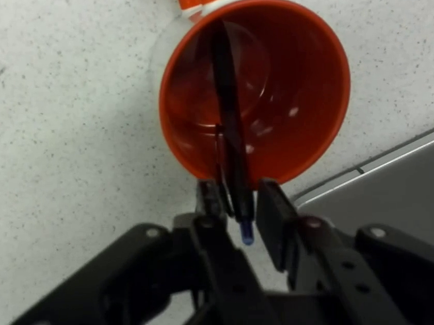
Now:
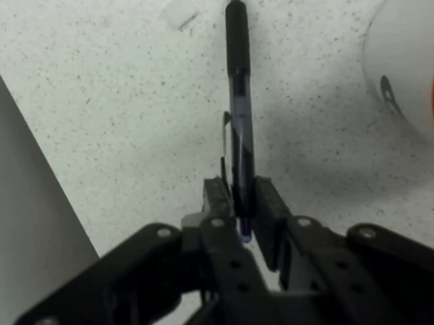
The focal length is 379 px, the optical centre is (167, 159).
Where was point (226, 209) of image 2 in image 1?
on the gripper
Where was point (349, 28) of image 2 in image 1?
[136, 66]
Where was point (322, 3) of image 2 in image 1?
[109, 49]
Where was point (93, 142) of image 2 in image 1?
out of view
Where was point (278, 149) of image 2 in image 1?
[107, 172]
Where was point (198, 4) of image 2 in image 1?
[3, 59]
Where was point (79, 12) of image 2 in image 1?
out of view
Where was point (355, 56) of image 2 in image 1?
[146, 88]
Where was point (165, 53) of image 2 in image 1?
out of view
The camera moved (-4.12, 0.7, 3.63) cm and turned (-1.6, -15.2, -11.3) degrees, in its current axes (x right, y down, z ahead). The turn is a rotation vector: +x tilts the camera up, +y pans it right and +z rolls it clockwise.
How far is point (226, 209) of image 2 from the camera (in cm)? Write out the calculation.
In image 1: it moves with the camera, so can't triangulate
Depth ≈ 13.9 cm
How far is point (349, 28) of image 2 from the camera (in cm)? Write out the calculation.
In image 1: (136, 66)
Lens distortion: small
With the camera's turn undone = (136, 66) rotated by (1.6, 15.2, 11.3) degrees = (258, 58)
Shift in x = 258 − 349 = -91 px
Pixels from centre = 258 − 167 = 91 px
Depth = (focal length × move right − pixels from centre × move ahead) ÷ shift = (379 × (-4.12) − 91 × 3.63) ÷ (-91) = (-1561.48 − 330.33) ÷ (-91) = -1891.81 ÷ (-91) = 20.8 cm
